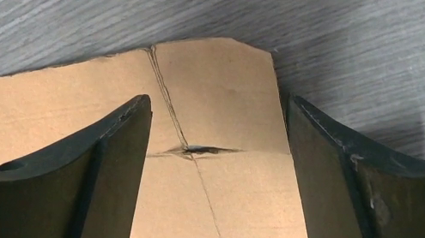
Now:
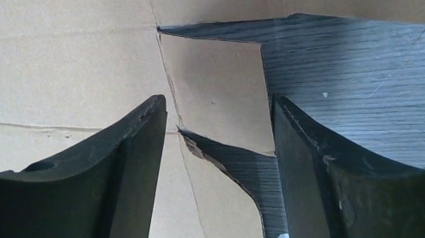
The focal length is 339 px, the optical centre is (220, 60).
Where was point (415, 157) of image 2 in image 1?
out of view
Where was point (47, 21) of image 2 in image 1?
out of view
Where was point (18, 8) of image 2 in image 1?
out of view
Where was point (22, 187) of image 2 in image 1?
on the gripper
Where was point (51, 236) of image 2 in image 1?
on the gripper
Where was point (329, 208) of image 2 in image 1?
on the gripper
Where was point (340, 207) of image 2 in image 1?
on the gripper
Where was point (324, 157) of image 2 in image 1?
on the gripper
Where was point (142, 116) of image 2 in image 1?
on the gripper
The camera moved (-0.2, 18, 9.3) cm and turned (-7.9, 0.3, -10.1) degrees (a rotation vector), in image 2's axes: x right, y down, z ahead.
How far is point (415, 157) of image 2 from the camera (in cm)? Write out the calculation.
In image 1: out of view, so can't triangulate
Depth: about 14.4 cm
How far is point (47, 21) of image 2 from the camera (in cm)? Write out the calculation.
In image 1: out of view, so can't triangulate
Depth: about 17.9 cm
